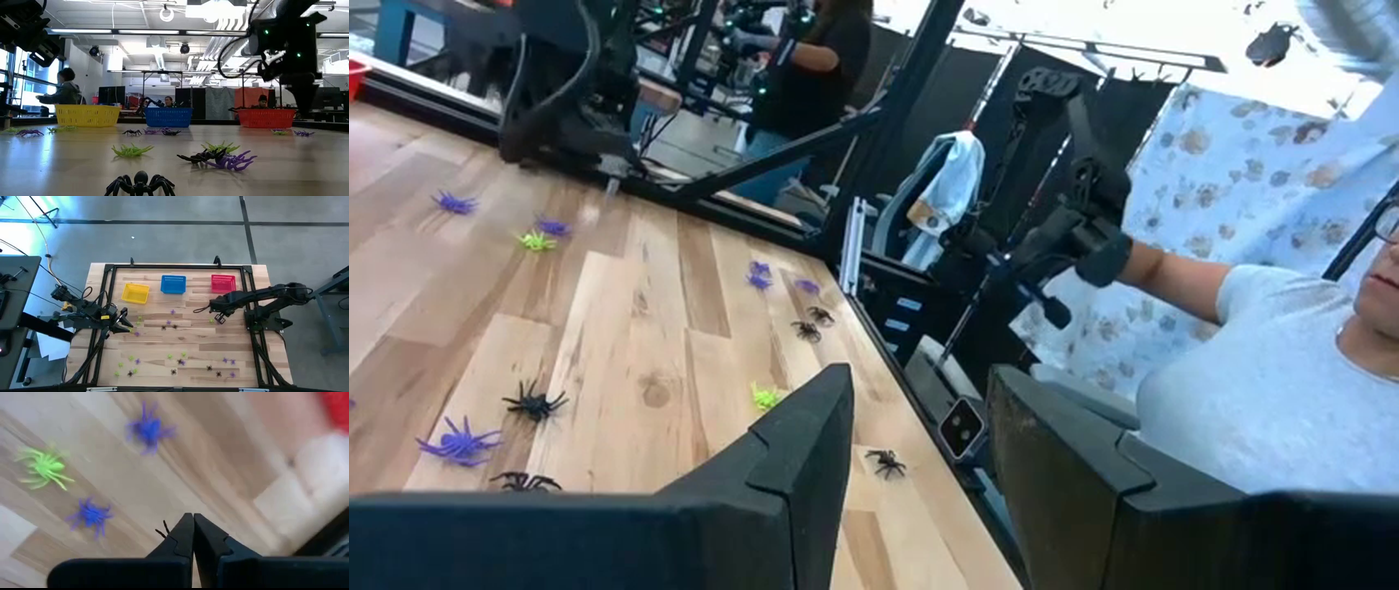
Q: For this photo, is the surface at (579, 224) or the table @ (652, 352) closer to the camera? Tell me briefly.
A: Going with the table @ (652, 352).
Q: If you measured from the camera, would the surface at (1119, 339) or the surface at (583, 51) be closer? Tell me briefly.
A: That's the surface at (583, 51).
Q: What is the distance between the camera and the surface at (957, 483)? No need to be exact. Tell me briefly.
A: The depth is 45 cm.
Q: does the surface at (560, 34) exceed 60 cm in distance from the camera
A: No
